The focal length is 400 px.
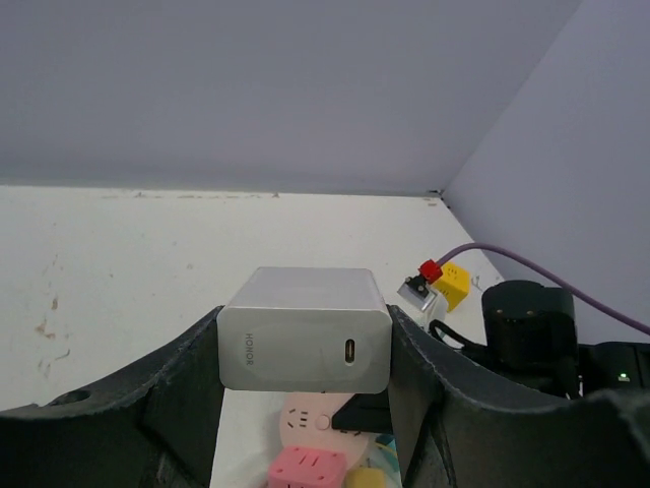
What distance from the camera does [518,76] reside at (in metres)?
0.822

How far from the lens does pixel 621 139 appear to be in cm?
70.5

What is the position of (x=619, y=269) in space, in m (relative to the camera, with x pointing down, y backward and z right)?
(0.041, -0.715, 0.525)

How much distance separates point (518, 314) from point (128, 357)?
398mm

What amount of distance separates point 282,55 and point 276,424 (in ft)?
1.648

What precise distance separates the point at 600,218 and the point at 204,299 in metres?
0.718

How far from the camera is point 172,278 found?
52.7 cm

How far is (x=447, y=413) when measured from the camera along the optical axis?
2.84 inches

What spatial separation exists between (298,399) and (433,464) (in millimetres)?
369

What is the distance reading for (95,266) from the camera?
0.494 meters

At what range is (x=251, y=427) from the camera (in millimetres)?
435

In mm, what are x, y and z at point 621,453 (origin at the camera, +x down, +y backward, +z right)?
(19, -35, 26)

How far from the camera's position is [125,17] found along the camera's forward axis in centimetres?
46.8

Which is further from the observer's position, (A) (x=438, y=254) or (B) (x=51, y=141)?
(A) (x=438, y=254)

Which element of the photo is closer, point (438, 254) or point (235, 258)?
point (235, 258)

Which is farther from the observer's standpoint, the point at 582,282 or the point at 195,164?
the point at 582,282

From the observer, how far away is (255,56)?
0.566 meters
